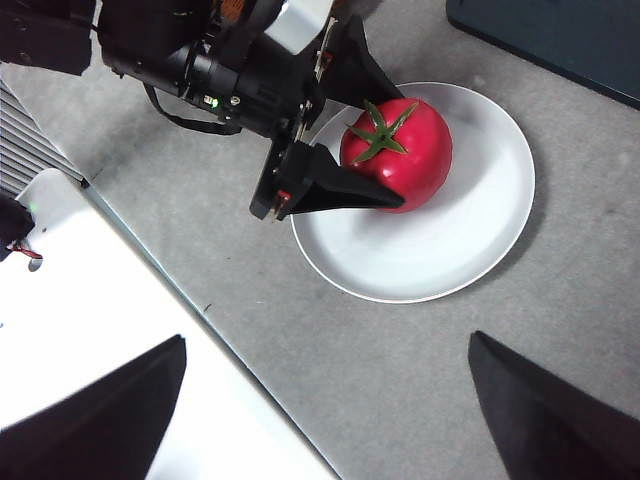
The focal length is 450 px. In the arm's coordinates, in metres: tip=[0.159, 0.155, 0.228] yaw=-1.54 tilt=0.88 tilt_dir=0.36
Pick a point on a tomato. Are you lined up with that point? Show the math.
Tomato: at (398, 149)
Where the gripper would land if lowered straight down: (442, 411)
Offset right in the image: about 0.000 m
Offset up in the image: about 0.154 m
Image right, in the arm's axes = (cos(yaw), sin(yaw)) = (cos(-1.54), sin(-1.54)) = (0.031, -1.000)
Image up, in the arm's axes = (-sin(yaw), cos(yaw)) = (1.000, 0.031)
Move = offset right * image right + offset up * image up = 0.000 * (0.031, -1.000) + 0.154 * (1.000, 0.031) = (0.154, 0.005) m
Goal = tip + move = (0.159, 0.155) + (0.154, 0.005) = (0.313, 0.160) m
Length of the move = sqrt(0.154^2 + 0.005^2) = 0.154 m
Lined up (within 0.02 m)? 0.154 >= 0.02, so no
